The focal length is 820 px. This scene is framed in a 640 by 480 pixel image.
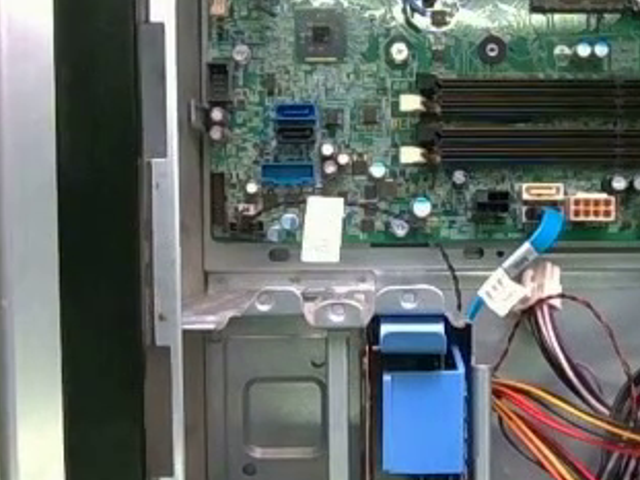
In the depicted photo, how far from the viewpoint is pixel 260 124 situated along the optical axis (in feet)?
1.132

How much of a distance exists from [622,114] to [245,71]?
158mm

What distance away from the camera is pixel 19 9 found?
37.2cm

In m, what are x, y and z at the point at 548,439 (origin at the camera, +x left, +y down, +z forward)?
(-0.085, 0.074, 0.293)

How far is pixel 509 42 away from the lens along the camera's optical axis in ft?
1.117

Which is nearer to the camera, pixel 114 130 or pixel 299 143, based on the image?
pixel 114 130

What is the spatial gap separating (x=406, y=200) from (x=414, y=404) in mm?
151

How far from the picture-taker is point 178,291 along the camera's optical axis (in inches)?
7.73

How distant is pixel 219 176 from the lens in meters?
0.341

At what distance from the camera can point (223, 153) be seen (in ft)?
1.132

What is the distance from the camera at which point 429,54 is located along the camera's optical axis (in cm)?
34.2

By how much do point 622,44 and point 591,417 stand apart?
16.0 centimetres

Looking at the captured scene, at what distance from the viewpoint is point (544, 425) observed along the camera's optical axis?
29.9cm

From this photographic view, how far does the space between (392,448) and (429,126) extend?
15.9 cm

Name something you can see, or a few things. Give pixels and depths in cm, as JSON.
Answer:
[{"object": "disk", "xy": [414, 396], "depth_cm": 20.3}]

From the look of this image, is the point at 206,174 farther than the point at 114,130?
Yes

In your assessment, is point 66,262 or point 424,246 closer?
point 66,262

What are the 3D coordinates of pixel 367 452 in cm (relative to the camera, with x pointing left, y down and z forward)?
(-1.2, 5.5, 20.8)
